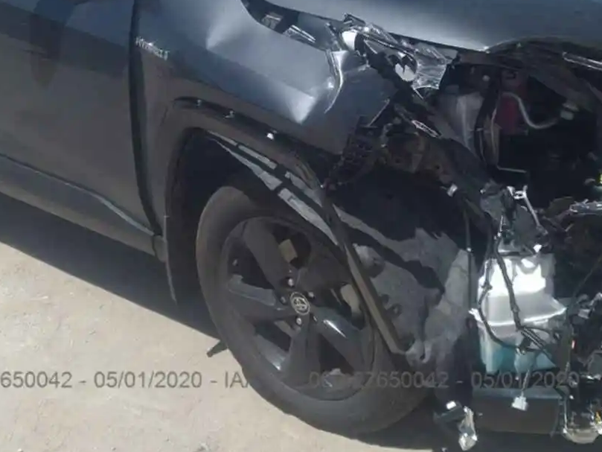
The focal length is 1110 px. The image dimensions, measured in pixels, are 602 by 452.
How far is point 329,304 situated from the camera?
3166mm

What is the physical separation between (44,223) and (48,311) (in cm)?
69

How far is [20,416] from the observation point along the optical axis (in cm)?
363

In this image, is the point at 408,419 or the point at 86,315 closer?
the point at 408,419

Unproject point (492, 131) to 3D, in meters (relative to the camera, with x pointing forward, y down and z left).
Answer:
(2.80, -0.24, -0.48)

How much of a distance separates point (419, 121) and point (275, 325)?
915 mm

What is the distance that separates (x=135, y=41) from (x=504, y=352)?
4.44ft

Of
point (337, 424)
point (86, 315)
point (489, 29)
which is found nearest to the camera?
point (489, 29)

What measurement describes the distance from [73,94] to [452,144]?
1.30 meters

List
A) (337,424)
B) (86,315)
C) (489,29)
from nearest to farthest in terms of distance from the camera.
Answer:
(489,29) → (337,424) → (86,315)

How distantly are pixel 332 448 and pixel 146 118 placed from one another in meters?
1.11

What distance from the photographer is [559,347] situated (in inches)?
108

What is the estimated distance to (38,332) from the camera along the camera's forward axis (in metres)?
4.00

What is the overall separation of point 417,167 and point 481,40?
1.17 ft

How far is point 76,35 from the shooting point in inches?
132

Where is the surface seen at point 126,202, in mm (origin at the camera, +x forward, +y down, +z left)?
(3509, -77, 548)

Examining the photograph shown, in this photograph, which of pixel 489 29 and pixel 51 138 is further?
pixel 51 138

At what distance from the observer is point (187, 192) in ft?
10.9

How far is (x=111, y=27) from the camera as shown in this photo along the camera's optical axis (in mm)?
3246

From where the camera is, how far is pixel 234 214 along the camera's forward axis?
3.19 m

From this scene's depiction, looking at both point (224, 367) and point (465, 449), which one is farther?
point (224, 367)

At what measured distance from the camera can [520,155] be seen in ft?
9.48

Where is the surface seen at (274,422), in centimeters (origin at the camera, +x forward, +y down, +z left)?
(347, 59, 8)
